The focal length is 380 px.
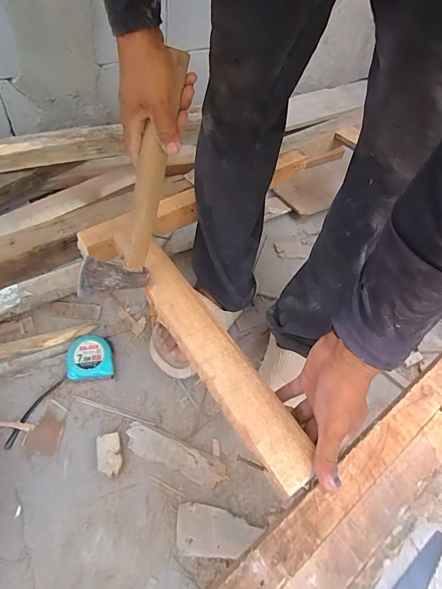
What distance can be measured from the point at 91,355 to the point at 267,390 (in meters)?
0.347

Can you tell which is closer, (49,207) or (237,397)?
(237,397)

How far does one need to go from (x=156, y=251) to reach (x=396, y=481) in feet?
1.330

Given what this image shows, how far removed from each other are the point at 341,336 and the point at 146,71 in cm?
33.1

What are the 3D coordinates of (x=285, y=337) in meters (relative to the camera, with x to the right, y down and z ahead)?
(0.112, 0.070, 0.694)

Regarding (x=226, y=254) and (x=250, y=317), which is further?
(x=250, y=317)

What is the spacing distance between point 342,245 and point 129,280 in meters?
0.304

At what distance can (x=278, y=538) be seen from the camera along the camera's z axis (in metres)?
0.396

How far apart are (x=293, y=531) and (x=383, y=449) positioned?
0.442 feet

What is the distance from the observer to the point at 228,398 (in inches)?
18.49

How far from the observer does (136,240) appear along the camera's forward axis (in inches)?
19.45

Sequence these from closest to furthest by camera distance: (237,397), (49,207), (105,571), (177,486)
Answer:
(237,397)
(105,571)
(177,486)
(49,207)

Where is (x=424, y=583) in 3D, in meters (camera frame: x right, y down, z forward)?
(0.280, 0.393, 0.610)

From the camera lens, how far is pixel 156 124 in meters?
0.399

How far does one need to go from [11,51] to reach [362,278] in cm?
88.7

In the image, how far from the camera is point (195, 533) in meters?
0.593

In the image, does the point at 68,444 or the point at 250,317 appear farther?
the point at 250,317

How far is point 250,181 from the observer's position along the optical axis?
586 millimetres

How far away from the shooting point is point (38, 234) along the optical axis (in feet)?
1.914

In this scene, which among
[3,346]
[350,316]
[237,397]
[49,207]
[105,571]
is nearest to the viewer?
[350,316]

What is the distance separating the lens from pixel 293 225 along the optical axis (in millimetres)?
1004

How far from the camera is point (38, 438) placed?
636 mm

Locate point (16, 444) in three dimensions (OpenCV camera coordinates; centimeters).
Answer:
(-32.3, 23.1, 62.8)
